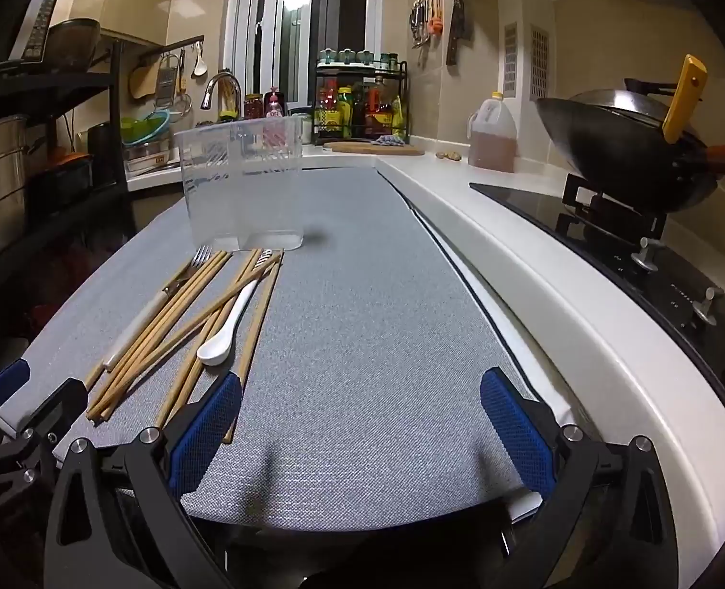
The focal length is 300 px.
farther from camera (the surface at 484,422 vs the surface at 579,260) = the surface at 579,260
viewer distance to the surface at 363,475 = 123 millimeters
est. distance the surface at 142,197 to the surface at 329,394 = 953 millimeters
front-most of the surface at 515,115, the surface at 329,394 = the surface at 329,394
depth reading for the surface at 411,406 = 159 millimeters
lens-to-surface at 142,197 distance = 712 millimeters
